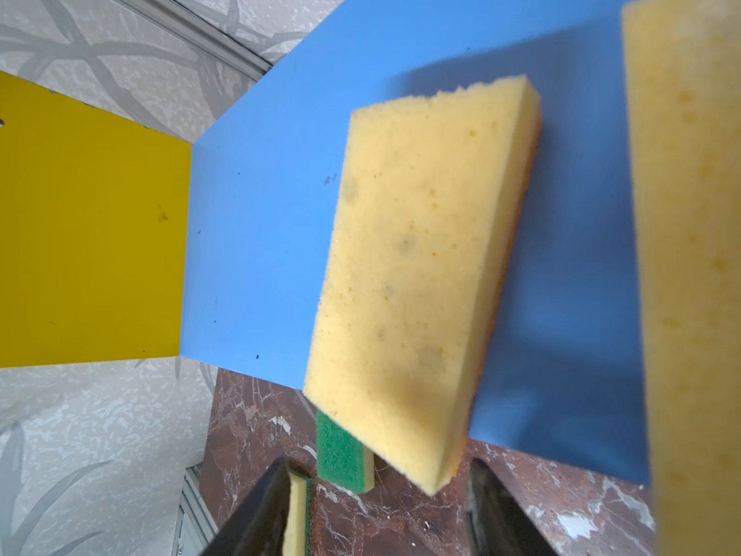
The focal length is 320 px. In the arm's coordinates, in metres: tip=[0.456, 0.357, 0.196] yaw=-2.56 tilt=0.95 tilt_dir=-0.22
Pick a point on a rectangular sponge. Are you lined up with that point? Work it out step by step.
Rectangular sponge: at (733, 68)
Where the gripper would land, going straight down: (401, 459)
Gap right in the picture ≈ 0.082 m
Gap up in the picture ≈ 0.081 m
Picture right, in the arm's axes = (cos(yaw), sin(yaw)) = (cos(-2.56), sin(-2.56)) = (-0.836, -0.549)
Picture up, in the arm's axes = (-sin(yaw), cos(yaw)) = (0.549, -0.836)
Move = gap right × picture right + gap up × picture up = 0.082 × (-0.836, -0.549) + 0.081 × (0.549, -0.836) = (-0.024, -0.113) m
New position = tip + move = (0.456, 0.357) + (-0.024, -0.113) = (0.432, 0.244) m
Length of the move = √((-0.024)² + (-0.113)²) = 0.116 m
Lined up (within 0.02 m)? 0.116 ≥ 0.02, so no
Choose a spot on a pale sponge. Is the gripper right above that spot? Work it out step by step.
Pale sponge: at (440, 156)
Where the gripper would land, going straight down: (401, 459)
Gap right in the picture ≈ 0.021 m
Gap up in the picture ≈ 0.089 m
Picture right, in the arm's axes = (cos(yaw), sin(yaw)) = (cos(-2.56), sin(-2.56)) = (-0.836, -0.549)
Picture up, in the arm's axes = (-sin(yaw), cos(yaw)) = (0.549, -0.836)
Move = gap right × picture right + gap up × picture up = 0.021 × (-0.836, -0.549) + 0.089 × (0.549, -0.836) = (0.031, -0.086) m
New position = tip + move = (0.456, 0.357) + (0.031, -0.086) = (0.487, 0.271) m
Length of the move = √(0.031² + (-0.086)²) = 0.091 m
Lined up (within 0.02 m)? 0.091 ≥ 0.02, so no
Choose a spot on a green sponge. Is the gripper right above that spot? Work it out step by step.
Green sponge: at (345, 459)
Where the gripper would land, going straight down: (401, 459)
Gap right in the picture ≈ -0.188 m
Gap up in the picture ≈ -0.074 m
Picture right, in the arm's axes = (cos(yaw), sin(yaw)) = (cos(-2.56), sin(-2.56)) = (-0.836, -0.549)
Picture up, in the arm's axes = (-sin(yaw), cos(yaw)) = (0.549, -0.836)
Move = gap right × picture right + gap up × picture up = -0.188 × (-0.836, -0.549) + (-0.074) × (0.549, -0.836) = (0.117, 0.165) m
New position = tip + move = (0.456, 0.357) + (0.117, 0.165) = (0.573, 0.522) m
Length of the move = √(0.117² + 0.165²) = 0.202 m
Lined up (within 0.02 m)? 0.202 ≥ 0.02, so no
